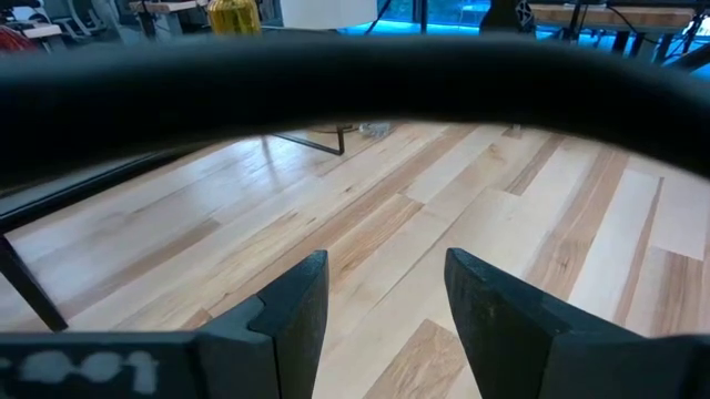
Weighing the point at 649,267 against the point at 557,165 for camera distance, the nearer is the point at 649,267.
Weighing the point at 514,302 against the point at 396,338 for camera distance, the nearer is the point at 514,302.
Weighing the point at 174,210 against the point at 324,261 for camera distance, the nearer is the point at 324,261.
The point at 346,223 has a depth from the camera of 0.427 m.
